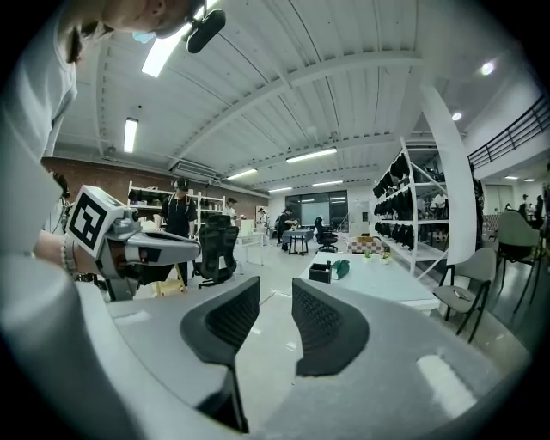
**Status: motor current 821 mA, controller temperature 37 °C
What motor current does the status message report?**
The motor current is 821 mA.

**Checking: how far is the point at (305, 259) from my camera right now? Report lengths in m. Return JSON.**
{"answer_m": 3.34}

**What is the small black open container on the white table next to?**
A green object

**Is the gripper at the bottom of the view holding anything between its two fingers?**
No, there is nothing between its fingers.

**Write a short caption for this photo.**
Gripper's wide-angle view of a busy workshop

